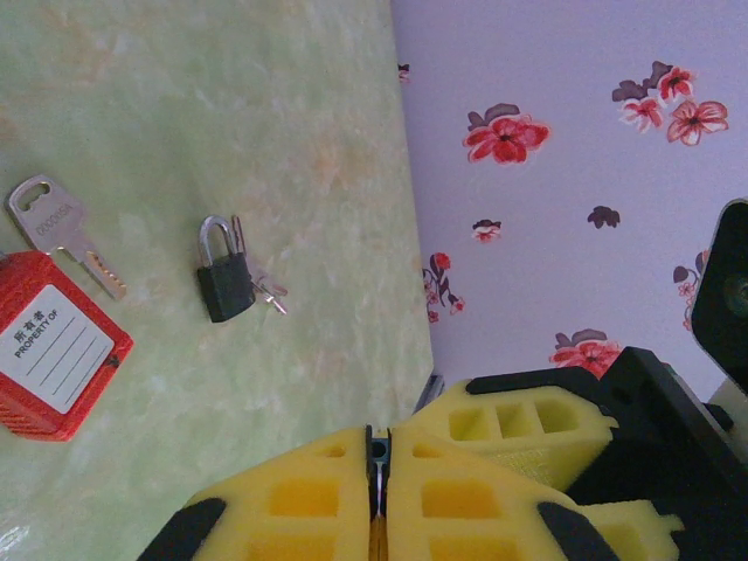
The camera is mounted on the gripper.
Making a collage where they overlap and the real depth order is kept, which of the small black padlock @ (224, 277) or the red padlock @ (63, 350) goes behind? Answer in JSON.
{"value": "the small black padlock"}
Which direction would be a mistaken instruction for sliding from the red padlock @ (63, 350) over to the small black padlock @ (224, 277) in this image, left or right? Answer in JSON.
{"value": "left"}
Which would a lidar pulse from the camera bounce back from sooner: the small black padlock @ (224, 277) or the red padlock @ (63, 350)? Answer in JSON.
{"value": "the red padlock"}
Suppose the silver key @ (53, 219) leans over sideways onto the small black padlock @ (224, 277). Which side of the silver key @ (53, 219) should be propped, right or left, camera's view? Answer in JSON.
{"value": "right"}
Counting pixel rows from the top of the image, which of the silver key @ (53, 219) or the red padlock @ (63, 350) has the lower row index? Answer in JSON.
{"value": "the silver key"}
